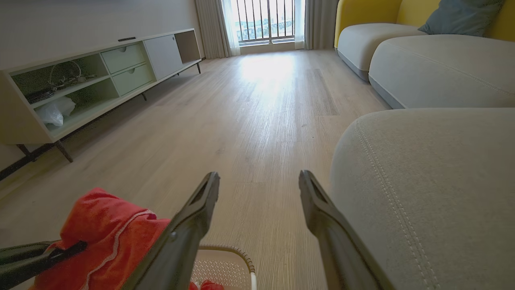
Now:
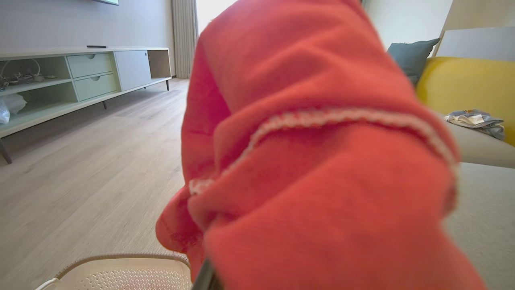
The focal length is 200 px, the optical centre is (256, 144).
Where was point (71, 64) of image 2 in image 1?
[106, 60]
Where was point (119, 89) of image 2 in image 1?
[154, 79]
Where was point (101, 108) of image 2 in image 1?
[142, 101]
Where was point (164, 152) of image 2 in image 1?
[204, 136]
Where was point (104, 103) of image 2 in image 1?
[143, 95]
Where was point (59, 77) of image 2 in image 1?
[98, 75]
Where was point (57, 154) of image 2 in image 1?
[110, 149]
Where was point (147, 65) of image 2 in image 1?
[176, 50]
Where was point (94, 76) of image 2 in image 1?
[130, 69]
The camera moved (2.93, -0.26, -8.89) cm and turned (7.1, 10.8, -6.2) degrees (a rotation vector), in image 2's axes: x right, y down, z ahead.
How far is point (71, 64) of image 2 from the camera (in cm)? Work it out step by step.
In image 1: (106, 60)
Lens distortion: too large to triangulate
Estimated depth: about 118.5 cm
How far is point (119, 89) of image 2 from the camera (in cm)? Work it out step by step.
In image 1: (154, 79)
Lens distortion: small
Corrected for the turn = (154, 79) rotated by (-7.1, -10.8, 6.2) degrees = (113, 86)
Parallax in x = 113 - 119 = -6 px, too small to triangulate
Estimated depth: about 161.1 cm
